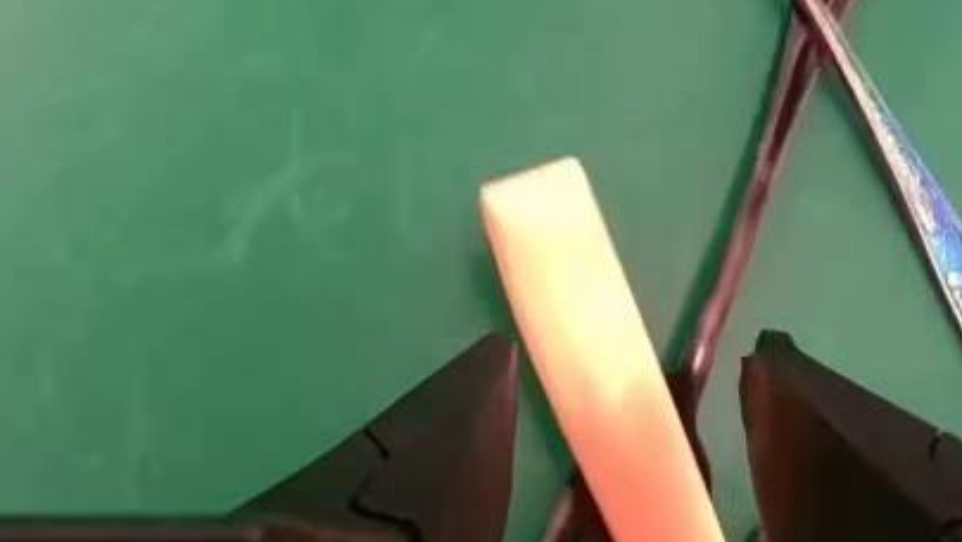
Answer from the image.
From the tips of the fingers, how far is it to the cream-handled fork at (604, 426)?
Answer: 1.9 centimetres
